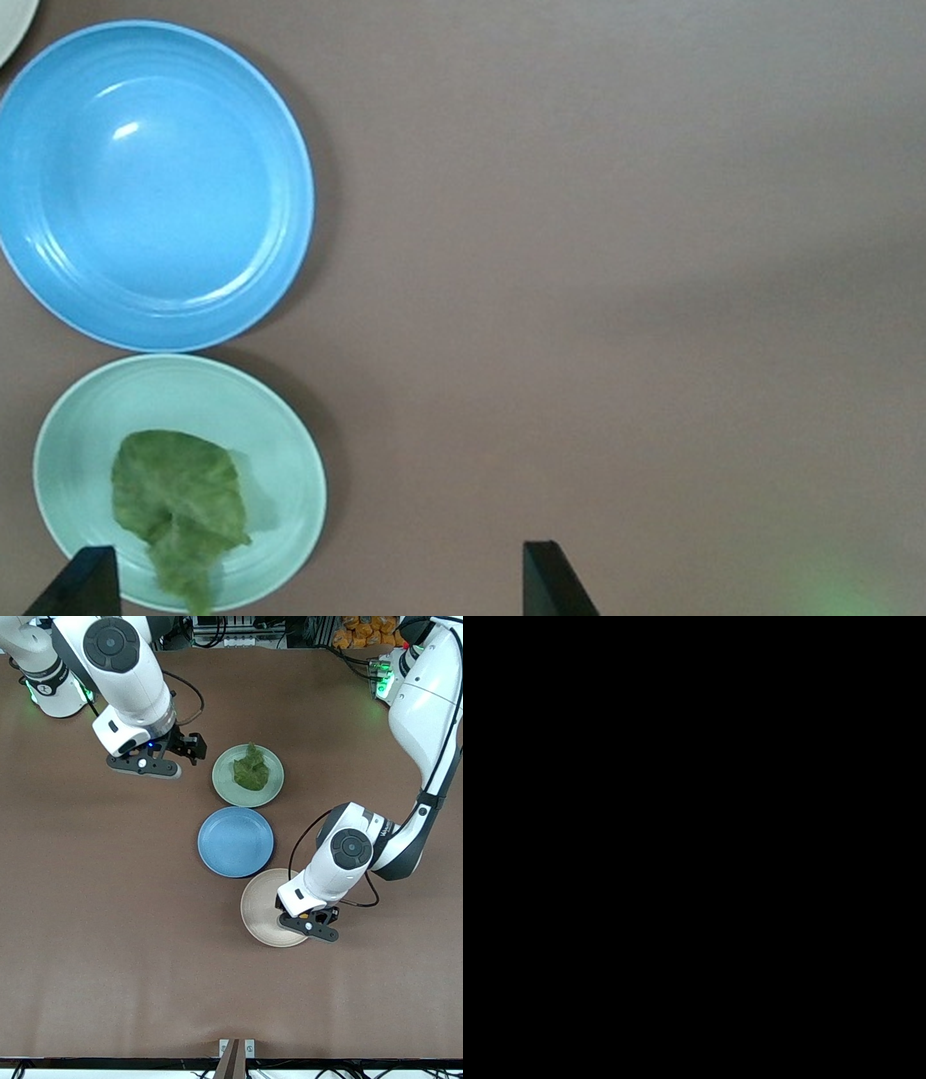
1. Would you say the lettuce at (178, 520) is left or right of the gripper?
left
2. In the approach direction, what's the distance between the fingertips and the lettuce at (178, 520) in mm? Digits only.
289
